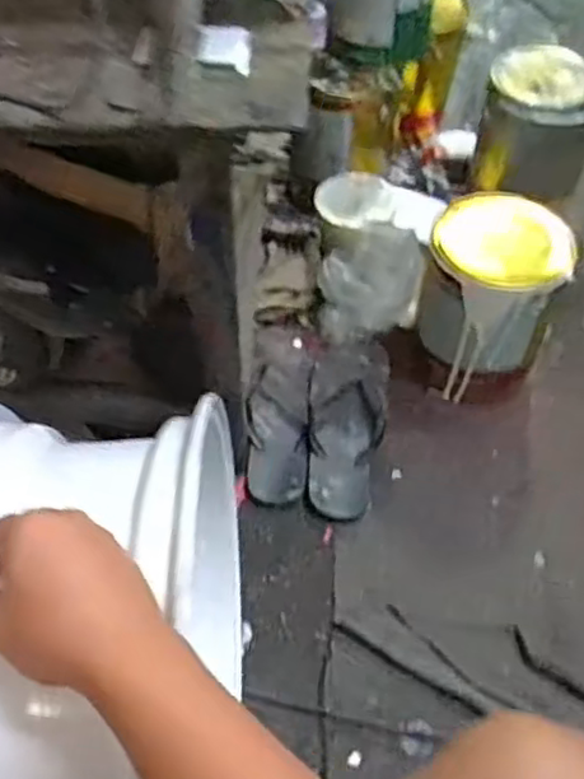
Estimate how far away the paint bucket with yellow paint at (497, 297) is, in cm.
98.4
